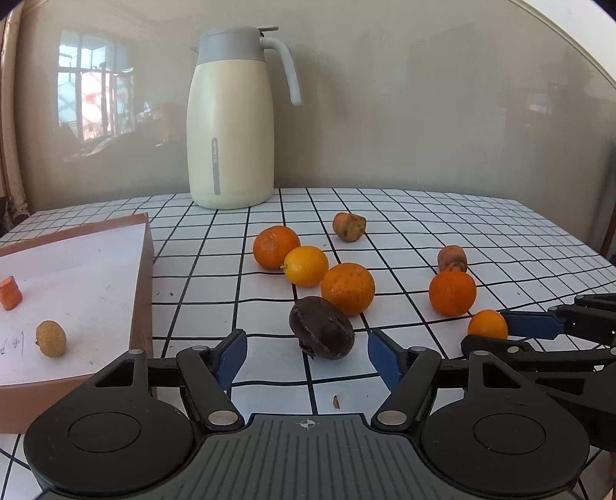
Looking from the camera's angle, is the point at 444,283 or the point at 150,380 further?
the point at 444,283

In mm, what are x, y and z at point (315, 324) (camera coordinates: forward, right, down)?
(159, 4, 33)

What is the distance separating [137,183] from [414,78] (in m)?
0.577

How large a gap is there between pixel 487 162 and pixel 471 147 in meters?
0.062

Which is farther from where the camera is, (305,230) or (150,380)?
(305,230)

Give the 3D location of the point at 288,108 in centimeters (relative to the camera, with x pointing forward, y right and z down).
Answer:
(45.6, -3.6, -27.9)

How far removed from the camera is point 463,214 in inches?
16.98

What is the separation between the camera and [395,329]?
20.0cm

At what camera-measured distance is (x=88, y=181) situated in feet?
1.493

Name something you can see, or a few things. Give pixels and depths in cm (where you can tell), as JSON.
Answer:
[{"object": "box", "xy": [143, 277]}, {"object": "table", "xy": [443, 215], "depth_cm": 41.4}, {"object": "dark fruit", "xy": [322, 333], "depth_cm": 15.7}]

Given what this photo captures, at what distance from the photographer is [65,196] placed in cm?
45.7

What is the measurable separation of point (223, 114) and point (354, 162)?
0.276 meters

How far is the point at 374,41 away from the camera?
1.318 ft

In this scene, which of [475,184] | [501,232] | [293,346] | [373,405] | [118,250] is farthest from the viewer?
[475,184]

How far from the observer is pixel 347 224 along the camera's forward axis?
0.992 feet

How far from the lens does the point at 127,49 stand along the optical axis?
342mm

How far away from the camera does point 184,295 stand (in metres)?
0.224

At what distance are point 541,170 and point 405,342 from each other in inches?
29.51
